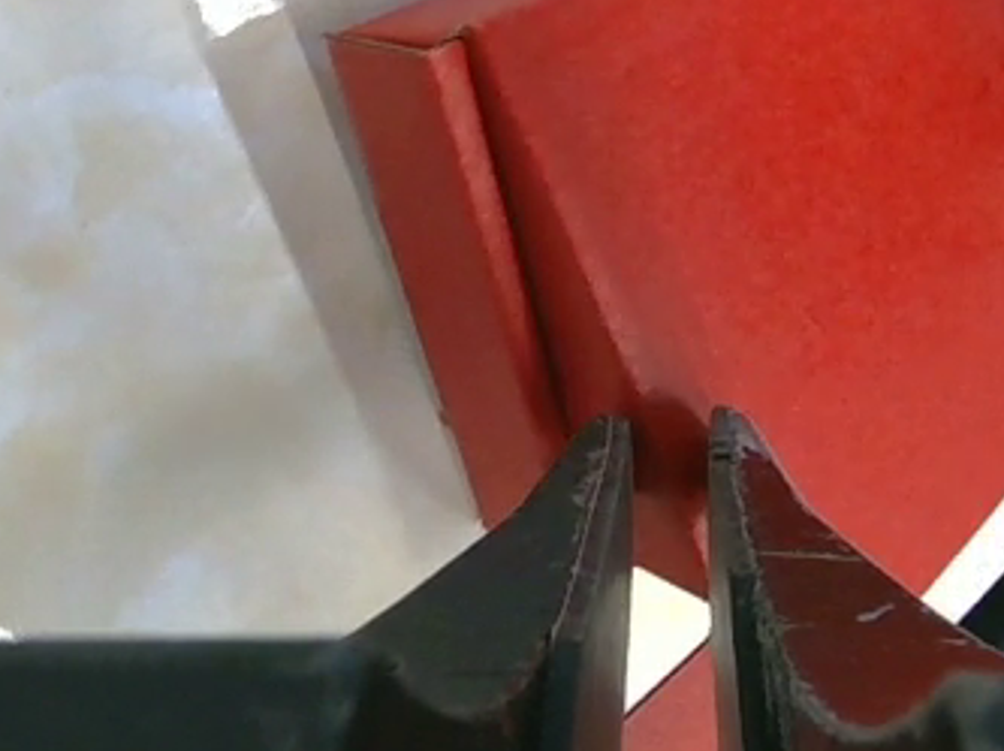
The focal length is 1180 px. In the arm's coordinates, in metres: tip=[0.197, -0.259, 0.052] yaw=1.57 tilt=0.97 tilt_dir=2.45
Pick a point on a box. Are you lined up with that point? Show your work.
Box: at (797, 143)
Spot straight below the gripper: (668, 443)
Error right in the picture ~ 0.027 m
Error up in the picture ~ 0.036 m
Picture right, in the arm's axes = (cos(yaw), sin(yaw)) = (cos(1.57), sin(1.57)) = (0.001, 1.000)
Picture up, in the arm's axes = (-sin(yaw), cos(yaw)) = (-1.000, 0.001)
Move = error right * picture right + error up * picture up = 0.027 * (0.001, 1.000) + 0.036 * (-1.000, 0.001) = (-0.036, 0.027) m
Target = tip + move = (0.197, -0.259) + (-0.036, 0.027) = (0.161, -0.232) m
Distance to move = sqrt((-0.036)**2 + 0.027**2) = 0.045 m
Lined up (within 0.02 m)? 0.045 >= 0.02, so no
